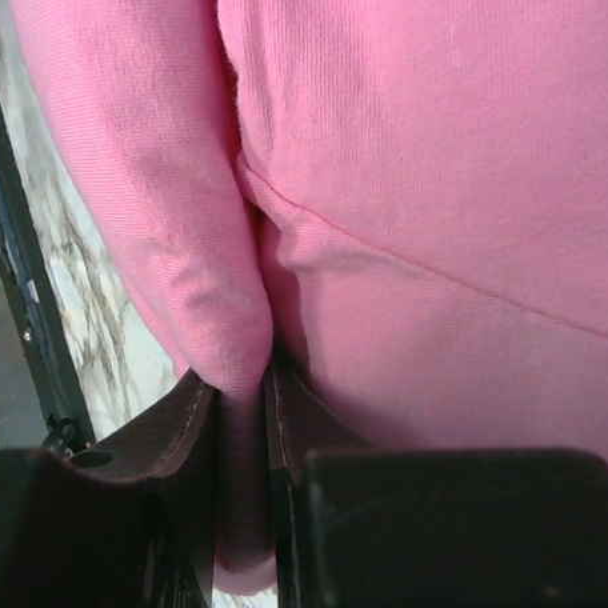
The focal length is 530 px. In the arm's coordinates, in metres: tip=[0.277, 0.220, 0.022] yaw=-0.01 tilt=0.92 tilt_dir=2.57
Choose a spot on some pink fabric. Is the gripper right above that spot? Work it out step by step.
Pink fabric: at (455, 144)
Spot straight below the gripper: (246, 360)
Offset right in the image ≈ 0.053 m
Offset up in the image ≈ 0.066 m
Image right, in the arm's axes = (cos(yaw), sin(yaw)) = (cos(-0.01), sin(-0.01)) = (1.000, -0.010)
Image up, in the arm's axes = (-sin(yaw), cos(yaw)) = (0.010, 1.000)
Move = offset right × image right + offset up × image up = 0.053 × (1.000, -0.010) + 0.066 × (0.010, 1.000) = (0.054, 0.065) m
Target = tip + move = (0.277, 0.220) + (0.054, 0.065) = (0.331, 0.285) m
Length of the move = √(0.054² + 0.065²) = 0.085 m
Lined up (within 0.02 m)? 0.085 ≥ 0.02, so no
